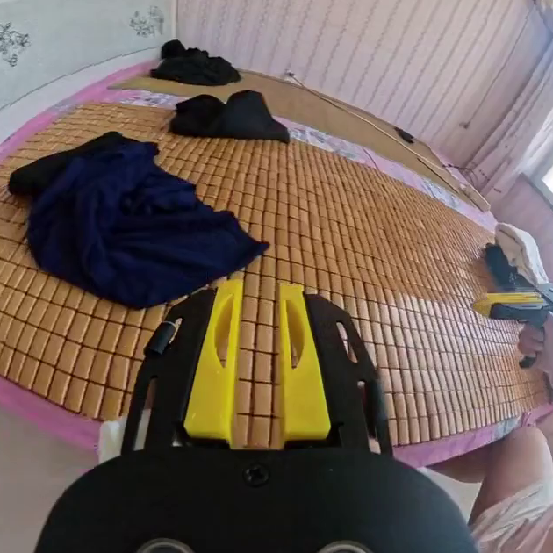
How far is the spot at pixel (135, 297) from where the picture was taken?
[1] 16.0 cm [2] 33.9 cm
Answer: 2
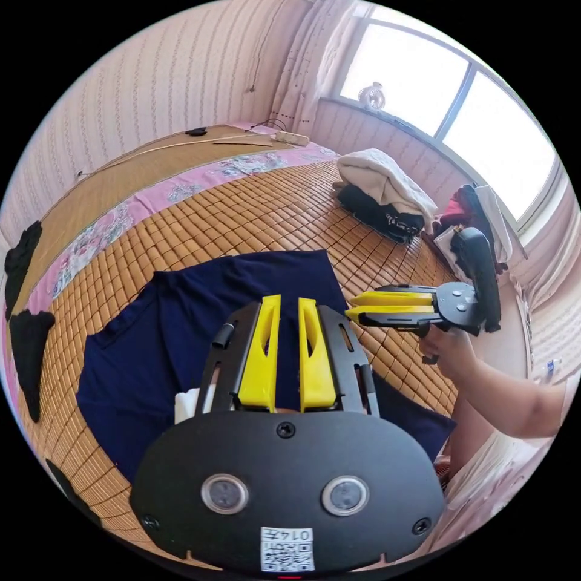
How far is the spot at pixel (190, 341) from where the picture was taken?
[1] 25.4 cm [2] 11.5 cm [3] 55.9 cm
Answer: 1
